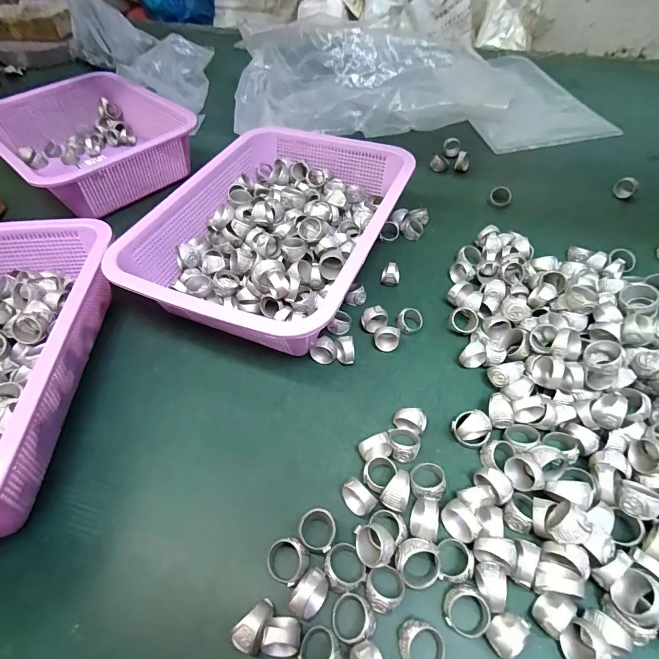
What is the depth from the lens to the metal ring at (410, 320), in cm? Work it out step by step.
Opposite edges: (396, 320), (423, 320)
Real span across the view: about 2.6 cm
Span in pixels = 423 - 396 = 27 px
Focal length: about 390 px
Depth = focal length * real span / span in pixels = 390 * 2.6 / 27 = 37.6 cm
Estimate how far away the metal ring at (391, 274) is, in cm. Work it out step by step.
Opposite edges: (390, 262), (390, 286)
Real span across the view: about 2.7 cm
Span in pixels = 286 - 262 = 24 px
Depth = focal length * real span / span in pixels = 390 * 2.7 / 24 = 43.9 cm
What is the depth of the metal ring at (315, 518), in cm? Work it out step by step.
Opposite edges: (317, 507), (317, 554)
Real span across the view: about 3.3 cm
Span in pixels = 554 - 507 = 47 px
Depth = focal length * real span / span in pixels = 390 * 3.3 / 47 = 27.4 cm
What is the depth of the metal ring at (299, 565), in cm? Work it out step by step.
Opposite edges: (289, 537), (289, 587)
Real span across the view: about 3.3 cm
Span in pixels = 587 - 537 = 50 px
Depth = focal length * real span / span in pixels = 390 * 3.3 / 50 = 25.7 cm
